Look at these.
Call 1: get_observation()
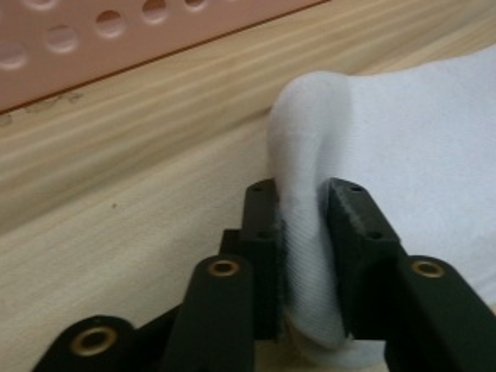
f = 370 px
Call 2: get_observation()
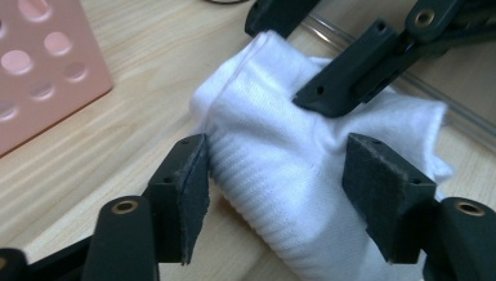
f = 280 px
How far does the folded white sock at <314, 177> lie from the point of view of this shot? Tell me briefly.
Looks like 8.7 cm.
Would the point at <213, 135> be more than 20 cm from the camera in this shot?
Nope.
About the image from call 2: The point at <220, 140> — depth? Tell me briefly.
9.2 cm or so.
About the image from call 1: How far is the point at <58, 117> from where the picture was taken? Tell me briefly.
Depth: 12.8 cm.
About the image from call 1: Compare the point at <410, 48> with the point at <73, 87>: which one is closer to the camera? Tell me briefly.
That would be the point at <73, 87>.
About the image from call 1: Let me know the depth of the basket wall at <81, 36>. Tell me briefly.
Approximately 11.6 cm.
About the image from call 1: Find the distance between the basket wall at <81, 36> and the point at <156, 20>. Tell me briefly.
Best guess: 2.4 cm.
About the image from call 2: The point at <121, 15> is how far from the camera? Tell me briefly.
It's 17.6 cm away.
